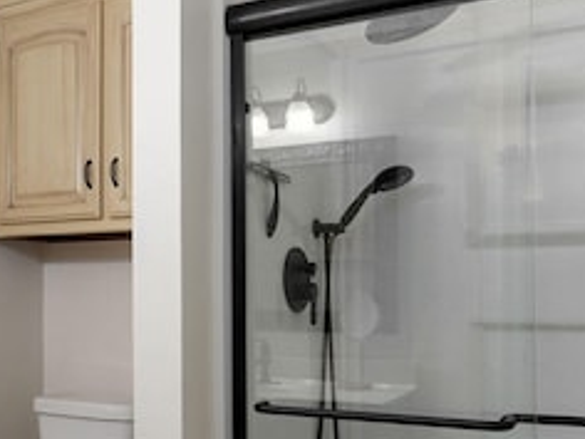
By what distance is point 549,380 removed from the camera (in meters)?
2.12

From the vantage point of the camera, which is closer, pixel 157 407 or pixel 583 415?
pixel 157 407

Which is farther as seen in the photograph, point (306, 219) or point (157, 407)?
point (306, 219)

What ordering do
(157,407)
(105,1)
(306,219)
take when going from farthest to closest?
(105,1) > (306,219) > (157,407)

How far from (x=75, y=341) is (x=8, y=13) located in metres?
1.16

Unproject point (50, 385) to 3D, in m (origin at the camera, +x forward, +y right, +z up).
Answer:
(2.64, -0.92, -0.63)

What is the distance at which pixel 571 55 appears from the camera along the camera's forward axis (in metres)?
2.16

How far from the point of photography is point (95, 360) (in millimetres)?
2565

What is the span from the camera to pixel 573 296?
2.12 m

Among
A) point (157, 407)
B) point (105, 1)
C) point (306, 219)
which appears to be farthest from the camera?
point (105, 1)

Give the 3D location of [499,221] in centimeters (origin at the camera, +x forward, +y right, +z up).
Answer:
(160, 42, -1)

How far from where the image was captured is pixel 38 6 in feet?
8.03

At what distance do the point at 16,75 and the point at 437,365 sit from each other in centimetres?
172

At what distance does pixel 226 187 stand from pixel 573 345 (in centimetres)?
111

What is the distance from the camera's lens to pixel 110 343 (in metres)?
2.55

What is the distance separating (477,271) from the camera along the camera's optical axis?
1571 mm

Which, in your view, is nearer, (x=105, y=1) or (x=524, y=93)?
(x=524, y=93)

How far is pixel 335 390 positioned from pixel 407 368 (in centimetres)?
18

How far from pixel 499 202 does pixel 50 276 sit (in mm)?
1749

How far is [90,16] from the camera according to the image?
235cm

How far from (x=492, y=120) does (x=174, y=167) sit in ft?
2.16

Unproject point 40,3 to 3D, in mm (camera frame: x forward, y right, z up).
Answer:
(2443, -841, 703)

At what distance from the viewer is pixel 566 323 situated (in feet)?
6.96
